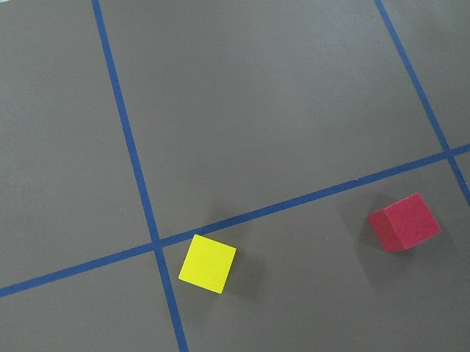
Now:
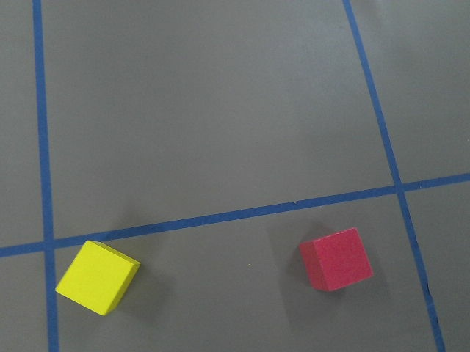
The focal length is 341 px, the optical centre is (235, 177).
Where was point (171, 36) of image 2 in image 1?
[224, 51]
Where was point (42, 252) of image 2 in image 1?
[153, 251]
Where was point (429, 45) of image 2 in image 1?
[455, 19]
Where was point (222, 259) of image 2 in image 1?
[302, 237]
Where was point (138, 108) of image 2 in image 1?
[208, 119]
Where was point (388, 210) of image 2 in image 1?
[441, 174]
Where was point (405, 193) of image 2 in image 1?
[455, 157]
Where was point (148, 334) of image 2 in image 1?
[252, 308]
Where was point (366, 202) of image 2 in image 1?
[421, 170]
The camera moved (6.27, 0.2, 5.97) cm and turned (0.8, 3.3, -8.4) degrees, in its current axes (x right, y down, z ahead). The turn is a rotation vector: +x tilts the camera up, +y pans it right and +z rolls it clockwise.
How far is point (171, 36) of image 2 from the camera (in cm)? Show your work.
In image 1: (224, 51)
Lens distortion: small
Corrected for the turn = (224, 51) rotated by (-0.8, -3.3, 8.4) degrees = (223, 54)
Disparity in x = 223 − 171 = 52 px
Pixels from centre = 223 − 235 = -12 px
Depth = (focal length × move right − pixels from centre × move ahead) ÷ disparity = (341 × 6.27 − (-12) × 5.97) ÷ 52 = (2138.07 − (-71.64)) ÷ 52 = 2209.71 ÷ 52 = 42.5 cm
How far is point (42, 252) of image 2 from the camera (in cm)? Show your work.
In image 1: (153, 251)
Lens distortion: small
Corrected for the turn = (153, 251) rotated by (-0.8, -3.3, 8.4) degrees = (121, 243)
Disparity in x = 121 − 42 = 79 px
Pixels from centre = 121 − 235 = -114 px
Depth = (focal length × move right − pixels from centre × move ahead) ÷ disparity = (341 × 6.27 − (-114) × 5.97) ÷ 79 = (2138.07 − (-680.58)) ÷ 79 = 2818.65 ÷ 79 = 35.7 cm
